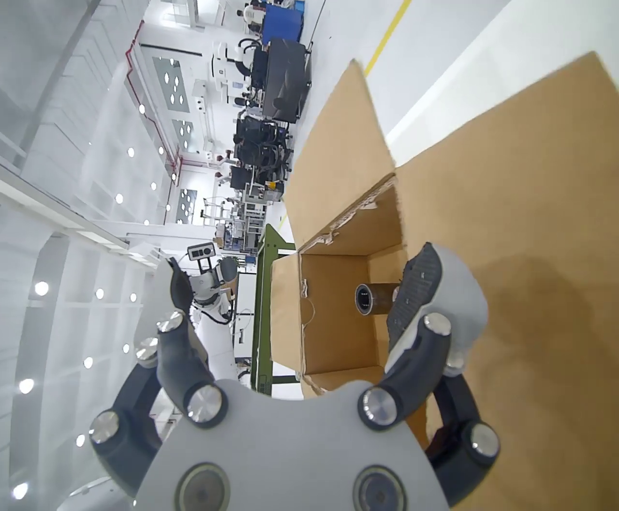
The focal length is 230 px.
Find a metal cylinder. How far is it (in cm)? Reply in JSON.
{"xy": [373, 298], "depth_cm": 35.4}
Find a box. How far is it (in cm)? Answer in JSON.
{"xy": [521, 190], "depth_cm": 9.6}
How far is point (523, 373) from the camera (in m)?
0.091
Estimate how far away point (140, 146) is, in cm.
603.3
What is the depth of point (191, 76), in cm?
591.4
